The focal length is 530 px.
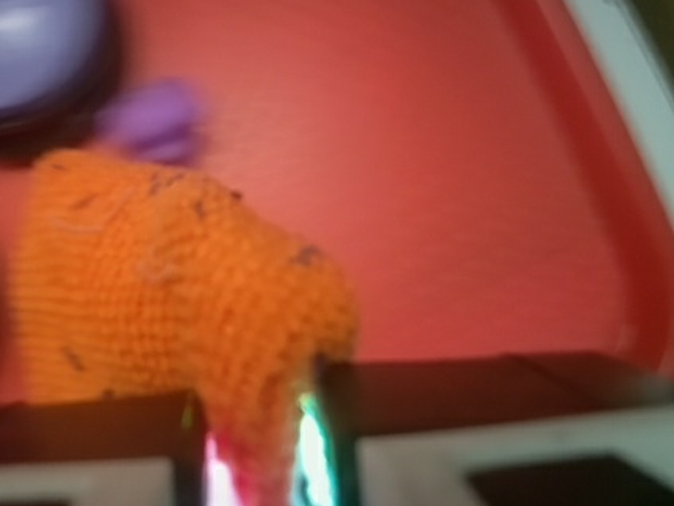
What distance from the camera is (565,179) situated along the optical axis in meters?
0.216

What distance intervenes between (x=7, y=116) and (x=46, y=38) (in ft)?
0.090

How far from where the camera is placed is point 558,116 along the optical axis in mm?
216

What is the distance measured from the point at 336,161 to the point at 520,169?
0.240 feet

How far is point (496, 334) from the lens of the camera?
0.671 ft

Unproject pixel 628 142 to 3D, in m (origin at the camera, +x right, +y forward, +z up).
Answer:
(0.111, 0.207, 0.042)

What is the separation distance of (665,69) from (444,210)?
129 millimetres

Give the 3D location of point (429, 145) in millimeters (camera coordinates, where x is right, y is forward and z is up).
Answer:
(36, 205, 41)

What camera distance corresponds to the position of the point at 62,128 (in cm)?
16.8

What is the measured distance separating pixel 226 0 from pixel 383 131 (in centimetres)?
7.8

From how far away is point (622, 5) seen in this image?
23.5 cm

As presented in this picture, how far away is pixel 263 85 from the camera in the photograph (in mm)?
195

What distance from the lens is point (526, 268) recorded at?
0.209 metres

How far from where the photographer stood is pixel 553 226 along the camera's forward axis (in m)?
0.213

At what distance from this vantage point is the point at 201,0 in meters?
0.192

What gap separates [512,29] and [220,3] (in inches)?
4.61

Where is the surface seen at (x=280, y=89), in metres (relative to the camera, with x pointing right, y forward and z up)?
(-0.021, 0.196, 0.061)

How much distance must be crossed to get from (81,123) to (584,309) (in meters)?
0.200
